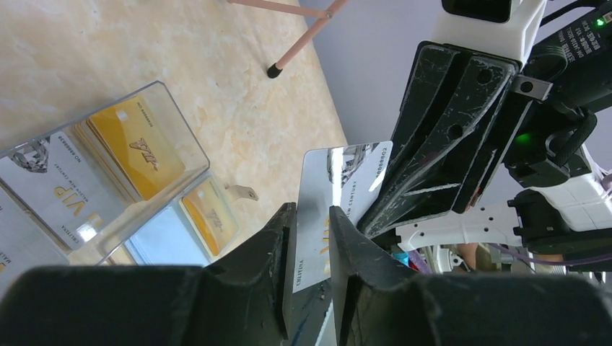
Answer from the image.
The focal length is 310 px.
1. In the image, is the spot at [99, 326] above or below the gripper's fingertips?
below
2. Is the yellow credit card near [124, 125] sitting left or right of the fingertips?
left
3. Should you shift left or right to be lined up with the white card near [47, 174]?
left
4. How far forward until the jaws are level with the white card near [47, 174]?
7.3 cm
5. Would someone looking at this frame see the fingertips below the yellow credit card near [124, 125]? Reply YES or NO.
YES
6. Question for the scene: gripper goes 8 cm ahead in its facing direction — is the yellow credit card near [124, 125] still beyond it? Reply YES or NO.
YES
